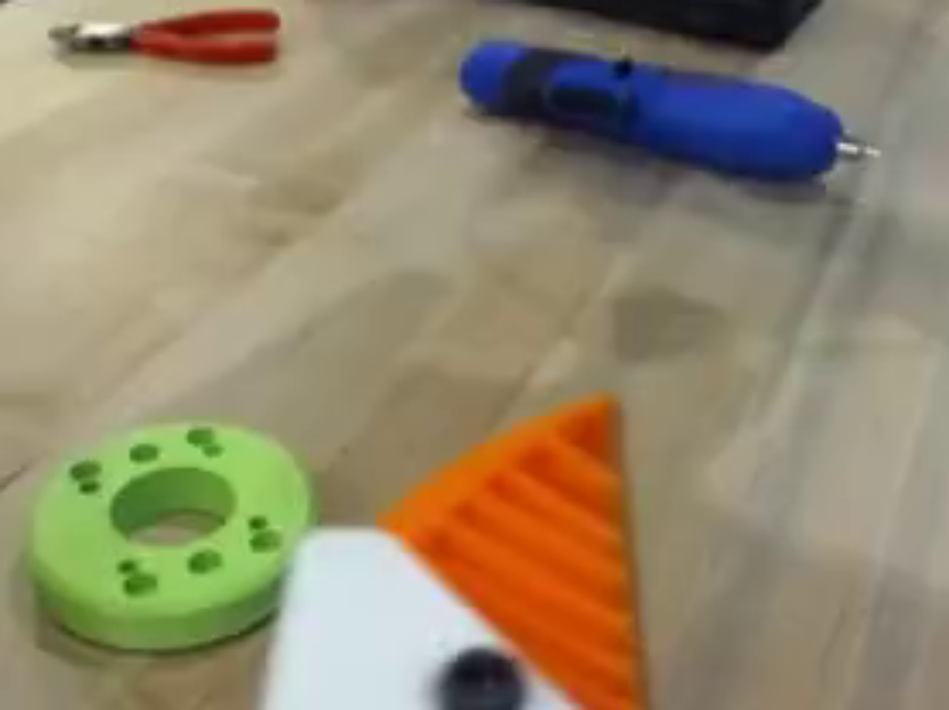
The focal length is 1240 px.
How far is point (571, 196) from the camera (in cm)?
61.2
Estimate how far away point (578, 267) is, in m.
0.556
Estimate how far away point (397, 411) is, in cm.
46.5
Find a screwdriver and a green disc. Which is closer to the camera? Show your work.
Screwdriver: at (650, 114), depth ≈ 63.4 cm
Green disc: at (168, 530), depth ≈ 40.2 cm
Compare the depths: 40.2 < 63.4
Answer: green disc
